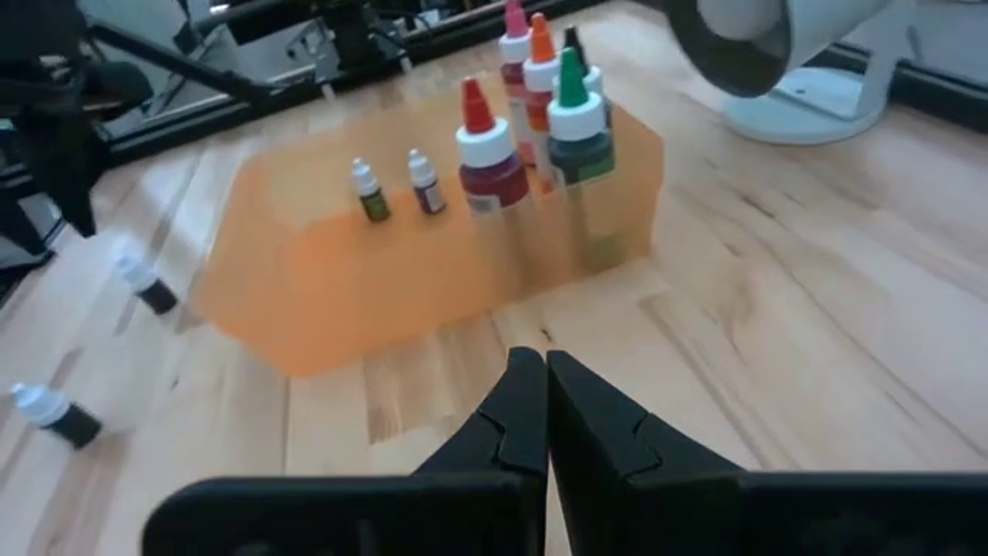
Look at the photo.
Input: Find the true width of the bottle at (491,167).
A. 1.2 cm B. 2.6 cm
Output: B
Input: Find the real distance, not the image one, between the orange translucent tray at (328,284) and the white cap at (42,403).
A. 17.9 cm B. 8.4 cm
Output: A
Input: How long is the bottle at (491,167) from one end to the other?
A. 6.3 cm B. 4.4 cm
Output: A
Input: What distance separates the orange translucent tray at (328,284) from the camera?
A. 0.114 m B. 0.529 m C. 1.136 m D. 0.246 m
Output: D
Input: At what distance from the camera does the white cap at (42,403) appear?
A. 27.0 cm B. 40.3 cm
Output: A
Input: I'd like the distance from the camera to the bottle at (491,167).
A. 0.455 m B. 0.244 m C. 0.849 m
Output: B
